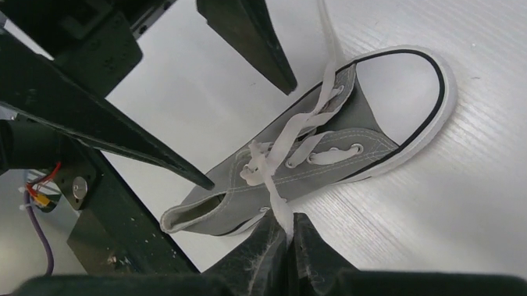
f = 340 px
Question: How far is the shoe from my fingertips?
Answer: Around 123 millimeters

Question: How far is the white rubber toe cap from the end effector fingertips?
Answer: Around 139 millimeters

